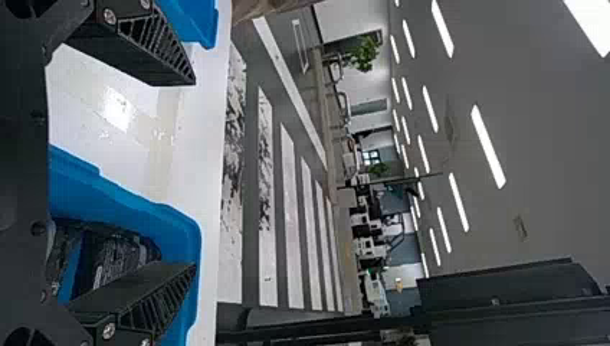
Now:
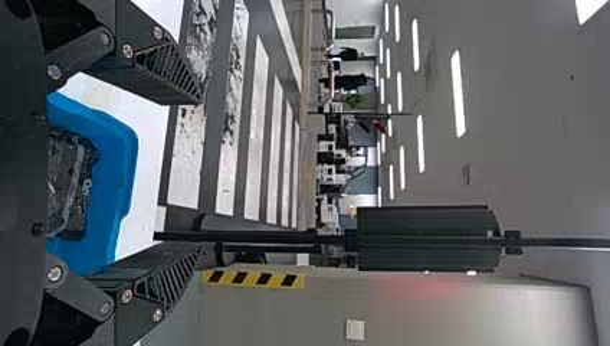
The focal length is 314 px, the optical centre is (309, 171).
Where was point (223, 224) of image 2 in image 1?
[270, 317]
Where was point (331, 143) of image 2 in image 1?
[364, 215]
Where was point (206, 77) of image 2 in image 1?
[239, 166]
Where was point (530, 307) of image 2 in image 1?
out of view
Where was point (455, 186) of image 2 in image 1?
[511, 241]
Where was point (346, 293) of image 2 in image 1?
out of view
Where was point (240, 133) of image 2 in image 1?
[276, 217]
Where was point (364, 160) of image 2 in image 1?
[401, 228]
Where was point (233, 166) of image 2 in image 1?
[272, 252]
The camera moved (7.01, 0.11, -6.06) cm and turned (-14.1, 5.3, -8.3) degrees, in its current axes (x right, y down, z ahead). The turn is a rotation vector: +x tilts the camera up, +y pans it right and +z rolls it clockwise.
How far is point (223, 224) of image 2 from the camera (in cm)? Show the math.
Same point in image 1: (270, 317)
Lens distortion: small
Without the rotation = (270, 317) rotated by (14.1, -5.3, 8.3) degrees = (230, 224)
Shift in x = 230 - 223 = 7 px, too small to triangulate
Estimated depth ~ 284.7 cm
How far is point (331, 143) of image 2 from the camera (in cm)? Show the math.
Same point in image 1: (364, 215)
Lens distortion: small
Without the rotation = (364, 215) rotated by (14.1, -5.3, 8.3) degrees = (333, 143)
Shift in x = 333 - 331 = 2 px, too small to triangulate
Estimated depth ~ 983.5 cm
